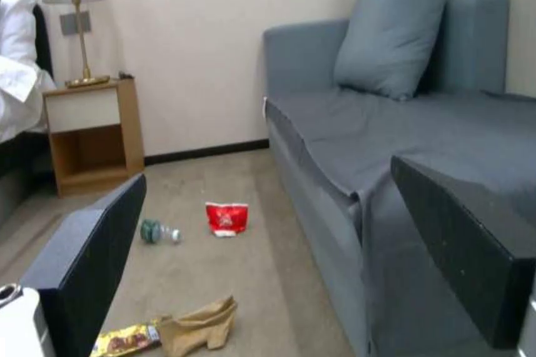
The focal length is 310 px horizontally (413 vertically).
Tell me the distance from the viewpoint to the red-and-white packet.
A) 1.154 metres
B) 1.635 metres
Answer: A) 1.154 metres
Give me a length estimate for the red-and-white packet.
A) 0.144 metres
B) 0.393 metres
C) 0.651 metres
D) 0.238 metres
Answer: A) 0.144 metres
